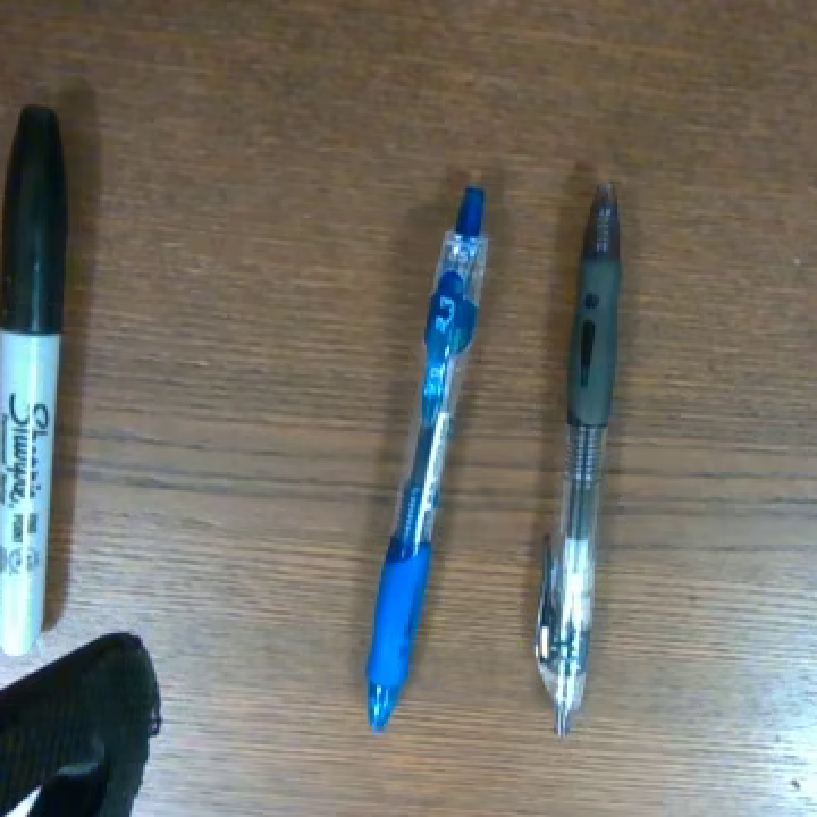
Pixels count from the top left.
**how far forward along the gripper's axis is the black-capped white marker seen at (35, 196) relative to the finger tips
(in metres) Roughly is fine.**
~0.10 m

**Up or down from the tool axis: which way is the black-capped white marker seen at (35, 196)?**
Up

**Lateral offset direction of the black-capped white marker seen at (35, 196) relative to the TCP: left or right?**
Left

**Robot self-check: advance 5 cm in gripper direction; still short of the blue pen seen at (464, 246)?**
Yes

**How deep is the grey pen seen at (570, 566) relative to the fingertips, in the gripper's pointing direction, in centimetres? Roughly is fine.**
~8 cm

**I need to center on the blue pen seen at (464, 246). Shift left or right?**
Left

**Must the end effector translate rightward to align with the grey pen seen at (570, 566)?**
Yes

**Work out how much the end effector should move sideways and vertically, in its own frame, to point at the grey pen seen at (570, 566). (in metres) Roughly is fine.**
0.01 m to the right, 0.05 m down

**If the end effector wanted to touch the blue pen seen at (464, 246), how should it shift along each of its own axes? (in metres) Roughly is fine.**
0.01 m to the left, 0.03 m up, 0.10 m forward

